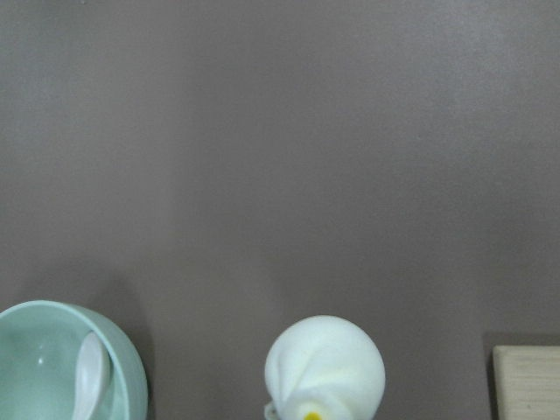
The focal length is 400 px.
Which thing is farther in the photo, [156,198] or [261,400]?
[156,198]

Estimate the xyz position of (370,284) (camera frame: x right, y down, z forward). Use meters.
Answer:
(0.059, 0.050, 0.266)

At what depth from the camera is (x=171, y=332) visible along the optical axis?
29.6 cm

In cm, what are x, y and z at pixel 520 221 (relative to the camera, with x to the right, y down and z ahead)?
(14.7, 0.8, 24.9)

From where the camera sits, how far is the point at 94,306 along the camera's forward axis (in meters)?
0.316

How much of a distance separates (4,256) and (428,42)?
378 millimetres

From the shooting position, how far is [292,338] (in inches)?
6.63

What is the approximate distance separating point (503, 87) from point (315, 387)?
22.7 centimetres

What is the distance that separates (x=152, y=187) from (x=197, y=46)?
0.388 ft

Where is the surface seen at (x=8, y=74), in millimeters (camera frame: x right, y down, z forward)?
(-252, -124, 372)

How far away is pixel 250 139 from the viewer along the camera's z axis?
0.989 ft

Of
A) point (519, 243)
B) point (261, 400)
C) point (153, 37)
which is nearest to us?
point (519, 243)

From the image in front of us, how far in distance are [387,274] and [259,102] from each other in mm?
154

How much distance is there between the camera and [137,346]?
0.302 meters

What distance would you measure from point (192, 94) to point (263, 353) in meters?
0.202

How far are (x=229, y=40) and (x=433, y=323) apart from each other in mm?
253

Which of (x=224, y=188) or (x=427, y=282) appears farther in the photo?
(x=224, y=188)

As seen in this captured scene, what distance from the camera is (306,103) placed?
11.57 inches

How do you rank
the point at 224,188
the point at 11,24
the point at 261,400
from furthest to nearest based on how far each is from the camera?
1. the point at 11,24
2. the point at 224,188
3. the point at 261,400

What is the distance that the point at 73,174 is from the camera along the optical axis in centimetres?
33.8

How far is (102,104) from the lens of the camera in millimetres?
340

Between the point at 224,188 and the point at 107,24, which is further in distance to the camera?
the point at 107,24

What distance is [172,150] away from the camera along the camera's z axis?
0.317 meters
